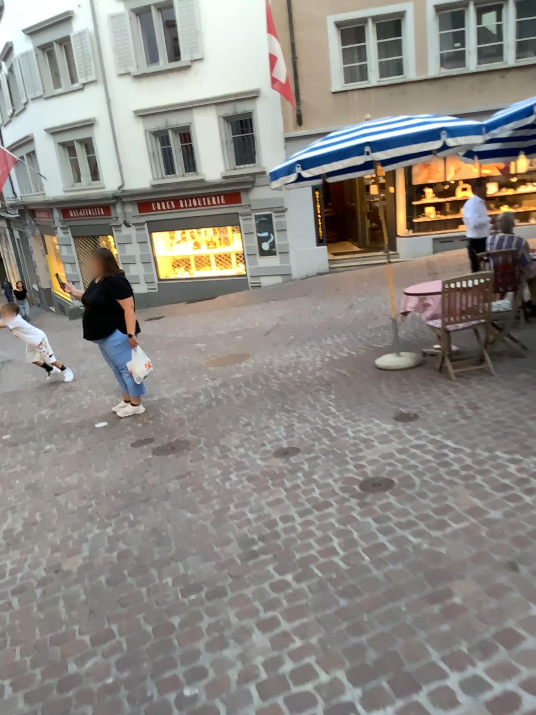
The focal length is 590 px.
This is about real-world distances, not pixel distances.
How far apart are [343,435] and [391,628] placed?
7.05ft

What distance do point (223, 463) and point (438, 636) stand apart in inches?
89.1

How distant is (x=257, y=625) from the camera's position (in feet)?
7.60

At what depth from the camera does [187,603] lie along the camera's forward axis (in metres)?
2.56

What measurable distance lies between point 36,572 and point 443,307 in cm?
358

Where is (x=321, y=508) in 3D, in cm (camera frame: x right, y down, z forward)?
(29, 86, 321)

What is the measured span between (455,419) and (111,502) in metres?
2.40

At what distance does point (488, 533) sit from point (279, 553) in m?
0.96

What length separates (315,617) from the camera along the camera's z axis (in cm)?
231

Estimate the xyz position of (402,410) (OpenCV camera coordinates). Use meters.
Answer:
(1.04, 0.47, 4.55)

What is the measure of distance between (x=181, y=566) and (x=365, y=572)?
2.96 feet

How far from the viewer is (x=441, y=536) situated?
2.72 metres

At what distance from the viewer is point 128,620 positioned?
8.26ft

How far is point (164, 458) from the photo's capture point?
4480mm

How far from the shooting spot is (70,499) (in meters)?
3.99

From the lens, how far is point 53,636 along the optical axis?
250 cm

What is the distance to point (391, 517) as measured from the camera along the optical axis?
117 inches

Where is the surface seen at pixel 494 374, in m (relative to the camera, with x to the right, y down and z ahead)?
(1.91, 0.21, 4.98)
